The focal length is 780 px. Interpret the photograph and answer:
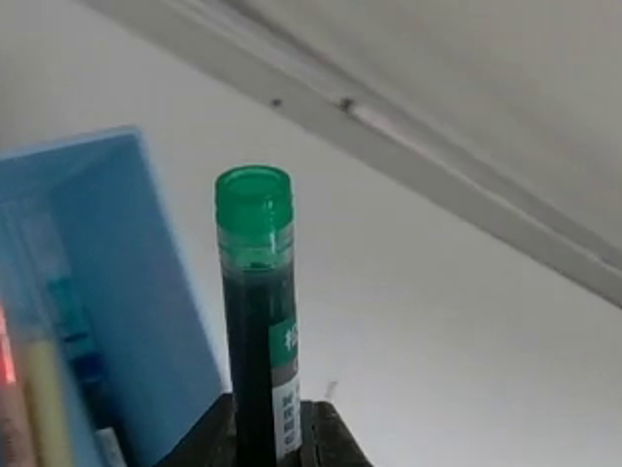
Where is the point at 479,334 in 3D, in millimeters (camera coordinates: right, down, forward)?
(92, 56, 421)

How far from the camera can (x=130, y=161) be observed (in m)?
0.222

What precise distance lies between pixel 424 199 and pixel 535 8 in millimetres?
114

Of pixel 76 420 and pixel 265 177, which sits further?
pixel 76 420

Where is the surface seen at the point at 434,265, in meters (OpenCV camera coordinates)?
(0.064, 0.017, 0.407)

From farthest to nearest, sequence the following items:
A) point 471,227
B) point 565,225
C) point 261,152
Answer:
point 565,225 > point 471,227 > point 261,152

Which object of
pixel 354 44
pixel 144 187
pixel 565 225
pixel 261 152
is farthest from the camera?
pixel 565 225

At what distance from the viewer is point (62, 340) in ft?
0.831

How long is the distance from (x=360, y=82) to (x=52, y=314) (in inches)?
8.35

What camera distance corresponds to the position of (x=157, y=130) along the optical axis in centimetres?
31.2

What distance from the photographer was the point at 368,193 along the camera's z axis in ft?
1.263

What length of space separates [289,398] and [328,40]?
298 mm

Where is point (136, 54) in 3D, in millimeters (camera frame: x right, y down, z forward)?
(-68, -69, 313)

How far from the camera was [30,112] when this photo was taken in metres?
0.278

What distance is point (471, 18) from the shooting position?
0.347 m

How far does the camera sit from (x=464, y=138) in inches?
17.48

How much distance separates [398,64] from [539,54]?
0.067m

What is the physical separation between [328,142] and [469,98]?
0.084 metres

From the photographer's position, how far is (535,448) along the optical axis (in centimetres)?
43.4

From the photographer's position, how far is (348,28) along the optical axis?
370 millimetres

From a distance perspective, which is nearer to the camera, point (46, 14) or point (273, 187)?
point (273, 187)

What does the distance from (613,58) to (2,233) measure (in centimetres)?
26.6

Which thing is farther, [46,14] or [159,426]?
[46,14]
